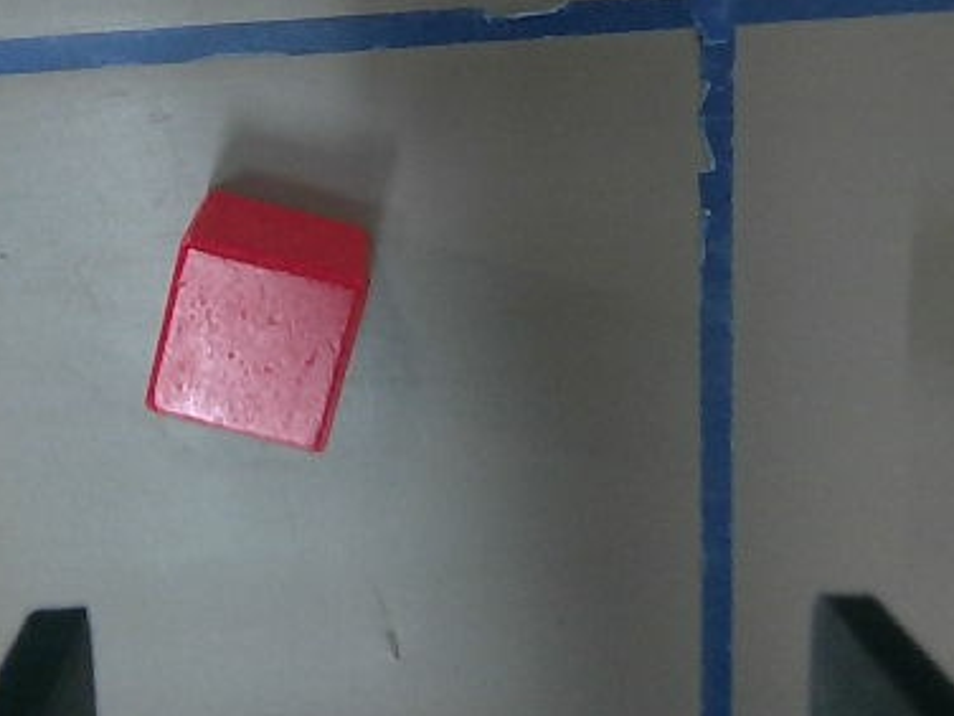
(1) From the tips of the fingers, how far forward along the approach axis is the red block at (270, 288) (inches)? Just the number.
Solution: 5
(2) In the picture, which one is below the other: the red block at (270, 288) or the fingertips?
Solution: the fingertips
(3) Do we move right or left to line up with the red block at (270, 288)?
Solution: left
